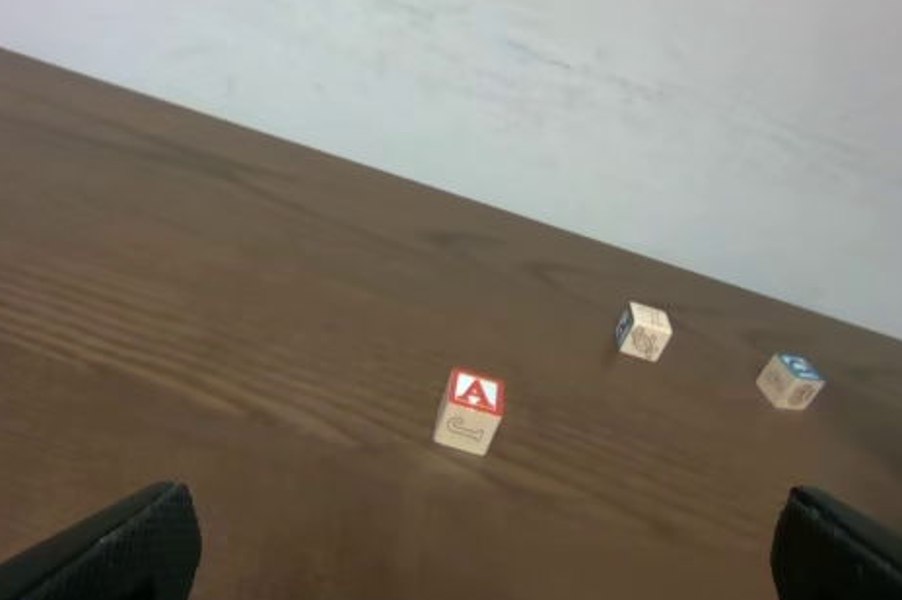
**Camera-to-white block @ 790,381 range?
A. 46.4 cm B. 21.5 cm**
A. 46.4 cm

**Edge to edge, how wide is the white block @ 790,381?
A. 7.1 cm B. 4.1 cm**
B. 4.1 cm

